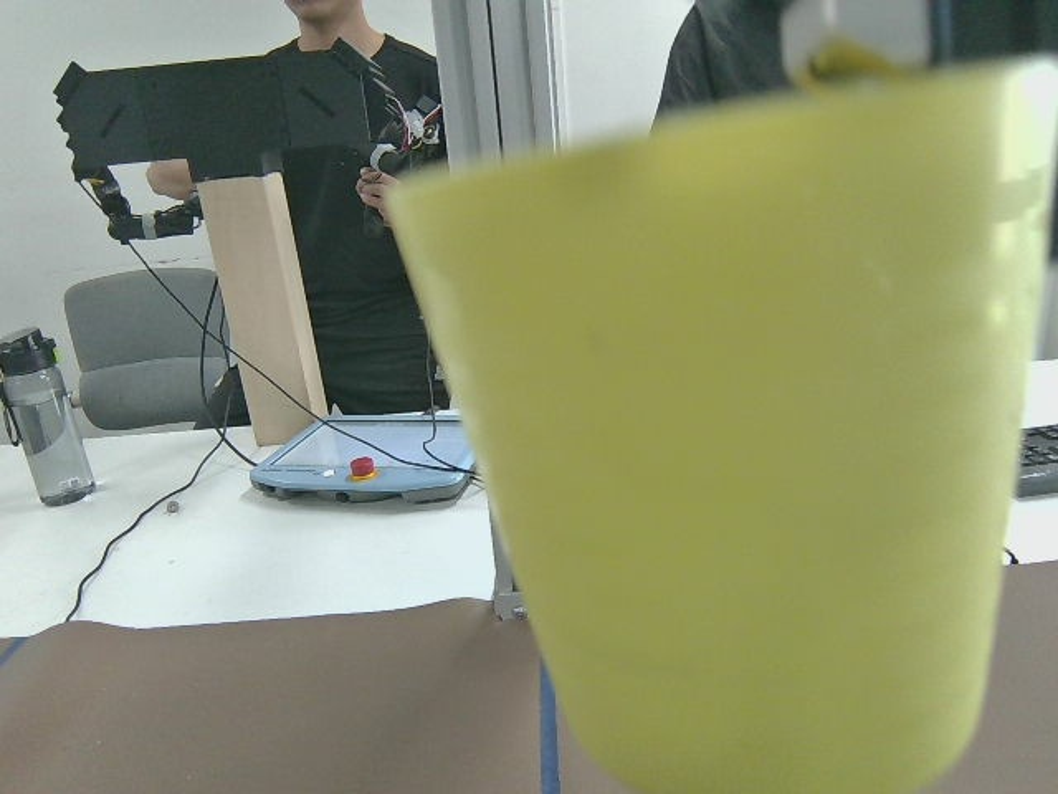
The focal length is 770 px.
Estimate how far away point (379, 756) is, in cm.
44.3
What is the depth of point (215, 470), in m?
1.11
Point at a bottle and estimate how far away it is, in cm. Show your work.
Pixel: (38, 412)
Opposite edges: (15, 333), (64, 503)
Size in pixels = sqrt((64 - 15)^2 + (503 - 333)^2) = 177 px
Physical size: about 23.5 cm
Distance from the camera = focal length * physical size / size in pixels = 770 * 23.5 / 177 = 102.2 cm
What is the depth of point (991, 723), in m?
0.43
